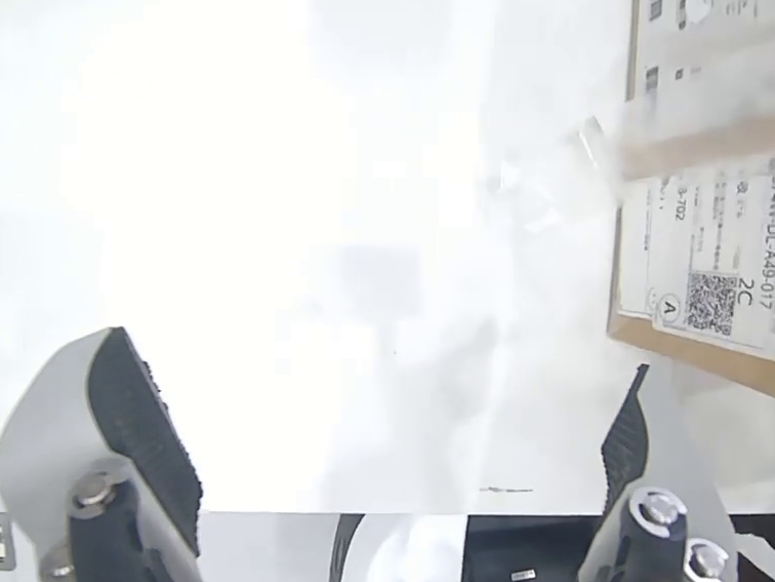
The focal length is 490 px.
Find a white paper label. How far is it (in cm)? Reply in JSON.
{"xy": [759, 257], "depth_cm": 20.2}
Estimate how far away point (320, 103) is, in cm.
24.3
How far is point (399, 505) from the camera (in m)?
0.306
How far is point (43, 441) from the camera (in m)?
0.085
